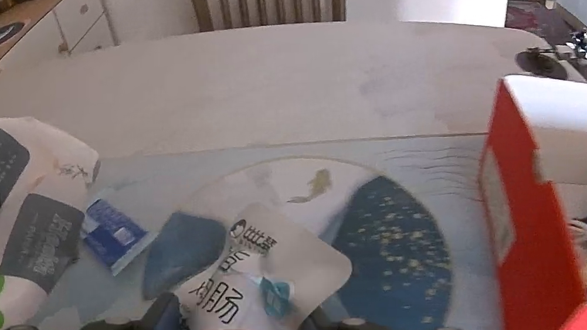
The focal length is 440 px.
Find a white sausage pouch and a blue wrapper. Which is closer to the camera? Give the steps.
White sausage pouch: at (247, 287), depth: about 13.2 cm
Blue wrapper: at (115, 231), depth: about 37.0 cm
Depths: 13.2 < 37.0
Closer: white sausage pouch
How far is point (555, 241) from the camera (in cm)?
19.6
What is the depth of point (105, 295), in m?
0.34
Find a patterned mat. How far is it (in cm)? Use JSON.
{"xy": [400, 252], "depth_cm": 32.5}
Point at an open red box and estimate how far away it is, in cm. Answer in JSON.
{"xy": [535, 246], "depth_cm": 22.4}
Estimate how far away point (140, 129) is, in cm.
49.8
